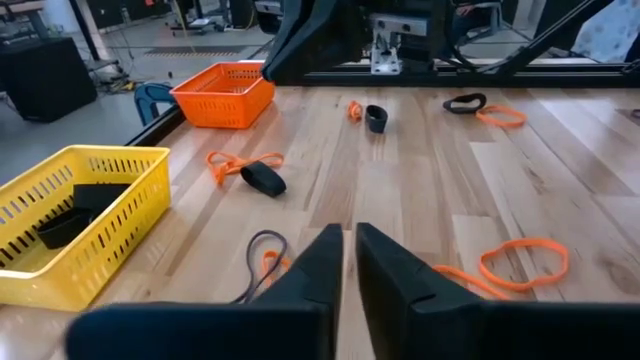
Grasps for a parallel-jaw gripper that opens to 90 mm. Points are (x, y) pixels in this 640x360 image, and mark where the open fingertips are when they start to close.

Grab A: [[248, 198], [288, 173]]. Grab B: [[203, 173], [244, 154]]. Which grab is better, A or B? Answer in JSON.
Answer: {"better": "A", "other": "slips"}

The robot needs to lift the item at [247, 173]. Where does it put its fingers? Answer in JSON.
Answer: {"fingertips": [[234, 192], [281, 167]]}

